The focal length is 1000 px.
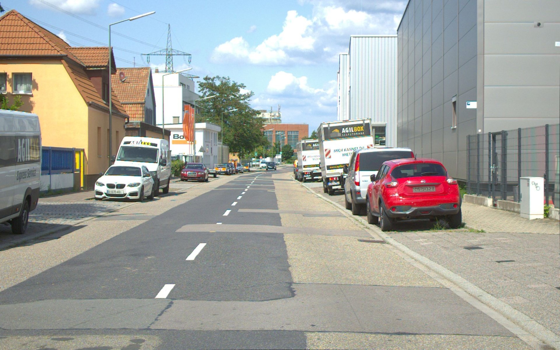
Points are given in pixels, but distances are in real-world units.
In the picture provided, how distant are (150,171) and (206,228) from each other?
17226 mm

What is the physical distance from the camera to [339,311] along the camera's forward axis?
9.90m

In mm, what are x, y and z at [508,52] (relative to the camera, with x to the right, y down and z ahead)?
(7317, -3747, 31704)

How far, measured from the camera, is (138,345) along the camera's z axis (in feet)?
26.3

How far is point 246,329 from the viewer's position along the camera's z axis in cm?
882

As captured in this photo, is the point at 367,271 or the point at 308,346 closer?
the point at 308,346

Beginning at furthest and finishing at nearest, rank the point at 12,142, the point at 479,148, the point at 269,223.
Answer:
the point at 479,148 > the point at 269,223 > the point at 12,142

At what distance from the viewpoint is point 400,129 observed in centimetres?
7704

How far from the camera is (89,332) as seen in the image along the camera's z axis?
8522mm

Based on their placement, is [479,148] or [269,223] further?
[479,148]

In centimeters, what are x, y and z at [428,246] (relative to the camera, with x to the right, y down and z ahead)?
(272, 134, 1807)

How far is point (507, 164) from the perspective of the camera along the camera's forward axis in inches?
1104

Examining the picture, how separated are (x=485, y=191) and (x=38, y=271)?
19458 millimetres

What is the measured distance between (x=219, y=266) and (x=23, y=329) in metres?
5.41

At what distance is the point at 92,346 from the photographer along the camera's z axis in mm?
8013

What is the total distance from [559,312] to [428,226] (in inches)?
522

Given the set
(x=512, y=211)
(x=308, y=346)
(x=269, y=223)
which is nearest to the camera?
(x=308, y=346)

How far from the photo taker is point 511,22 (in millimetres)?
31730

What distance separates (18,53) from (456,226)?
29.7 m

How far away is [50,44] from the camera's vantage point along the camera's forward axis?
4710 centimetres

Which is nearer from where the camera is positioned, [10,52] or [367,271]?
[367,271]

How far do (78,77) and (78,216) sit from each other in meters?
21.9

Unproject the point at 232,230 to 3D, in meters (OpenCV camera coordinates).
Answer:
(-0.95, 1.22, 20.72)
